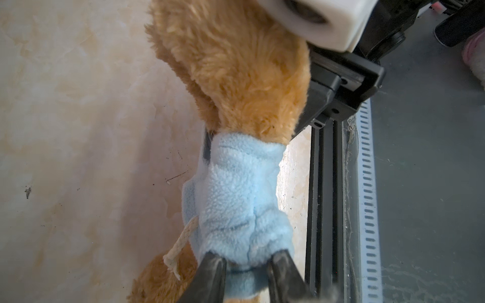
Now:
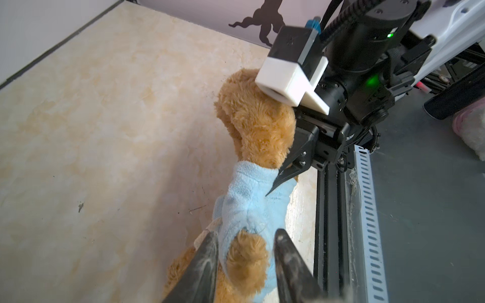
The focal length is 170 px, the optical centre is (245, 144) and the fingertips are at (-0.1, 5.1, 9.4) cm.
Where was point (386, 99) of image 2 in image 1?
[407, 16]
